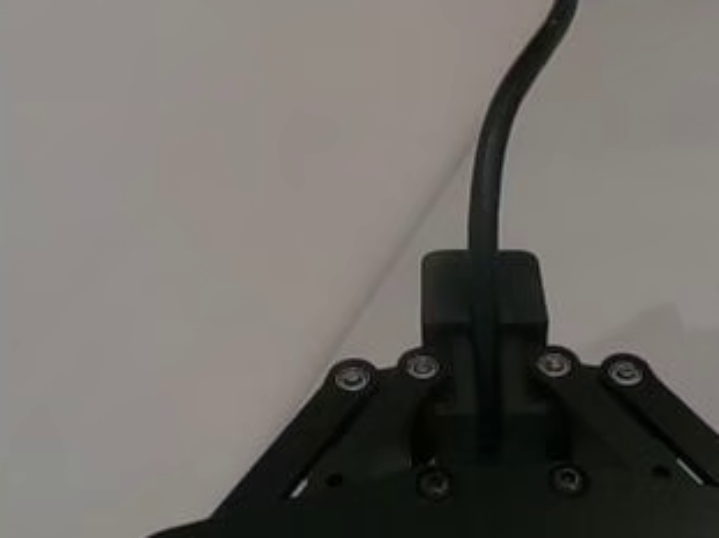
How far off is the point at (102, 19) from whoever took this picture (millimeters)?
535 mm
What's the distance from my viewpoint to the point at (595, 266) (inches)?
20.6 in
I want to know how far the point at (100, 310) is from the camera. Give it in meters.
0.528 m
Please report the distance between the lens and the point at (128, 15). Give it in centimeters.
54.6 cm
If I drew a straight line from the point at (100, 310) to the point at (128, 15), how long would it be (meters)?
0.175 m
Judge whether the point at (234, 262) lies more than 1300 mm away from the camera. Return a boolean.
False
